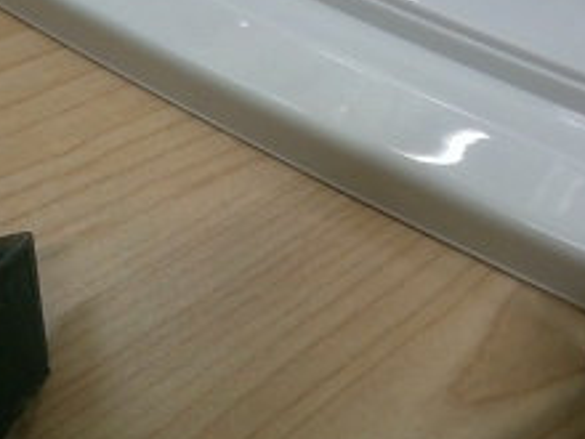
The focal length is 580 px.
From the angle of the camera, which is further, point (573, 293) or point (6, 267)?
point (573, 293)

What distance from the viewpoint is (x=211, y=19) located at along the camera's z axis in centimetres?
12.2

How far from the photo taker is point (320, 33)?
0.123m

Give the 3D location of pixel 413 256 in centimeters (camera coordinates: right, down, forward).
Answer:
(2.2, 0.7, 10.9)

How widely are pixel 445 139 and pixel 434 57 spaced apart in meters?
0.023

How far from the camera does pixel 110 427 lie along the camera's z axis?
93 mm

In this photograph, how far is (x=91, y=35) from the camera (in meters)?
0.124

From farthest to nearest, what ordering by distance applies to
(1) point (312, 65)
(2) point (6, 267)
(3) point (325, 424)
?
1. (1) point (312, 65)
2. (3) point (325, 424)
3. (2) point (6, 267)

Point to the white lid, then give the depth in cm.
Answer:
(445, 67), 12.1 cm

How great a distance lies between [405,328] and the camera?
10.3 cm

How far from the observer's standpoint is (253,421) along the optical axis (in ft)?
0.310

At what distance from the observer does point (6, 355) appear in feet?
0.240

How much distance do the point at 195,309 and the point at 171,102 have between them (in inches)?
1.84

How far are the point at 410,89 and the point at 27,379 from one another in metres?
0.085

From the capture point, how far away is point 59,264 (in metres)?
0.105

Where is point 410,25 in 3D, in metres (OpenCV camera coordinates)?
(0.025, -0.041, 0.125)

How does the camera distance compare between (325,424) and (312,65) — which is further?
(312,65)
